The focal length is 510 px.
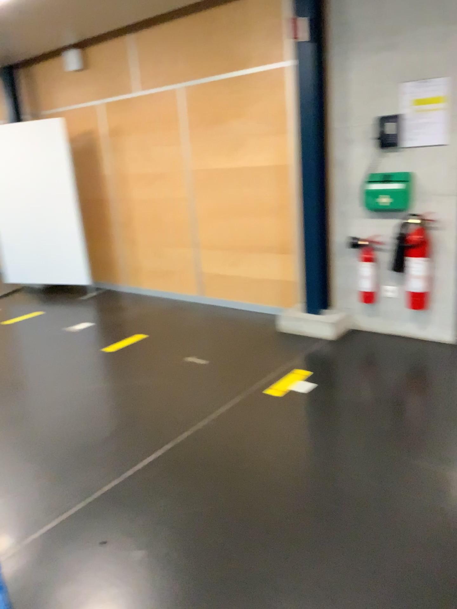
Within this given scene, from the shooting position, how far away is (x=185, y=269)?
4.99 metres

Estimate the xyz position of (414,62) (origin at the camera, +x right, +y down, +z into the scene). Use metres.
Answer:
(1.23, -1.55, 3.34)

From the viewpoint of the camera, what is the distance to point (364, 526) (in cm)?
197

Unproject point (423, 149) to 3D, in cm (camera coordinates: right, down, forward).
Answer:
(133, -100, 344)

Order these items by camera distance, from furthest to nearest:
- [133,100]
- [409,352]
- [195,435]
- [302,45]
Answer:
1. [133,100]
2. [302,45]
3. [409,352]
4. [195,435]

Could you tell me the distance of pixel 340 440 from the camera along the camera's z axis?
2549 mm

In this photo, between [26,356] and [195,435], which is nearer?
[195,435]

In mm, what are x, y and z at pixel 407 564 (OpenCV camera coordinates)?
(627, 930, 1777)

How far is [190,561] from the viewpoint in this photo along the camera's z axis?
1866mm

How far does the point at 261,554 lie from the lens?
1872 mm

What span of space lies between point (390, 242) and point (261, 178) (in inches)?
49.1

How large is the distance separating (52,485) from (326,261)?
2764mm

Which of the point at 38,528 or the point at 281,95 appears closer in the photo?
the point at 38,528

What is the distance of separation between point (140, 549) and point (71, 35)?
4388 mm

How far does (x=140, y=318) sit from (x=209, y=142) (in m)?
1.75

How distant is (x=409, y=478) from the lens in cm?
222

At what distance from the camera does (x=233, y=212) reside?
460cm

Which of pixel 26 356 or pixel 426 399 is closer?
pixel 426 399

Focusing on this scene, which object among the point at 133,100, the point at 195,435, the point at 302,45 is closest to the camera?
the point at 195,435

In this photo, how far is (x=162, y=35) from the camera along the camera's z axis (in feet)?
14.4

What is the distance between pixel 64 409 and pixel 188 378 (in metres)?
0.81

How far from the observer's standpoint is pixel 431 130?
3.36 metres

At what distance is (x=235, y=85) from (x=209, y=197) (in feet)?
3.24
